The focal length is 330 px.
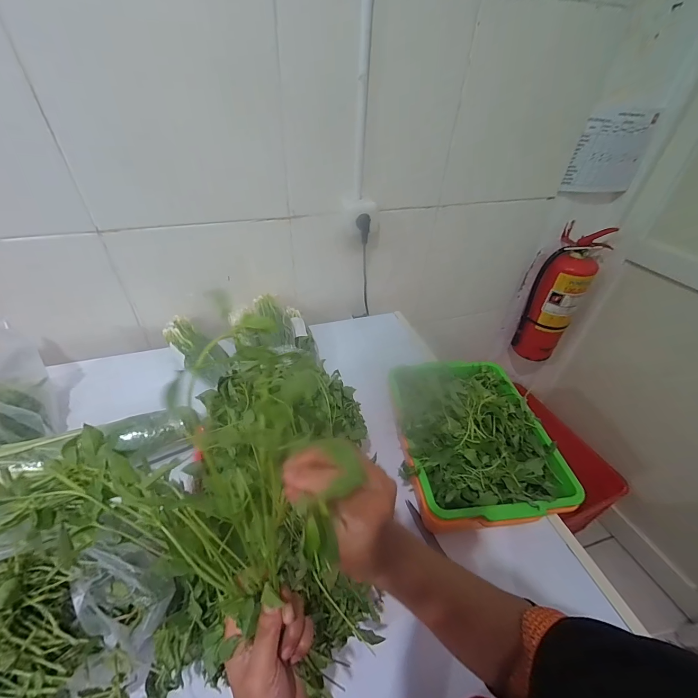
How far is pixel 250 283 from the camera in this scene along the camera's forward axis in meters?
0.858

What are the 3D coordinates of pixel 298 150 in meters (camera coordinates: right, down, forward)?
(-0.108, -0.424, 0.712)

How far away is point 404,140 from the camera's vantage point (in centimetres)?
75.7

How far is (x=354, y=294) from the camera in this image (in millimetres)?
959

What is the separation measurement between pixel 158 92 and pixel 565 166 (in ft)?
3.378

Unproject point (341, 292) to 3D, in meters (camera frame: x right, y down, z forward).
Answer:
(-0.022, -0.160, 0.947)

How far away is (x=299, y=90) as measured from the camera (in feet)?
2.130

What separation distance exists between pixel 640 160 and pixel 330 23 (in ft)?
3.486

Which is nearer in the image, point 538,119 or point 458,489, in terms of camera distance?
point 458,489

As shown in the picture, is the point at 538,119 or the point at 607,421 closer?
the point at 538,119

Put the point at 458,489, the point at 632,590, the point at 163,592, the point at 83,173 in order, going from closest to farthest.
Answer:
the point at 163,592 → the point at 458,489 → the point at 83,173 → the point at 632,590

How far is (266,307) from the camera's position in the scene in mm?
791

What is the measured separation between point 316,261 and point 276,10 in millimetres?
463

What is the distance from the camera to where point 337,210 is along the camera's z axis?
78.9 centimetres

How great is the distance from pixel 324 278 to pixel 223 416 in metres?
0.506

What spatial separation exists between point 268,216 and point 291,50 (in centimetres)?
30.4

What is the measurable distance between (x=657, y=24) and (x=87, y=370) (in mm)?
1620

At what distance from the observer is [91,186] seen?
63.9 centimetres

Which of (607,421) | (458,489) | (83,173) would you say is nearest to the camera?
(458,489)

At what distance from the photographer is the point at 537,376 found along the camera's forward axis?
1627mm

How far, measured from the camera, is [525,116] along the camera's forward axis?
864 mm

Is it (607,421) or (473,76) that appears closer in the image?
(473,76)

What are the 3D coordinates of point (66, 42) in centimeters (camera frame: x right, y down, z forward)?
(-44.1, -47.9, 52.2)
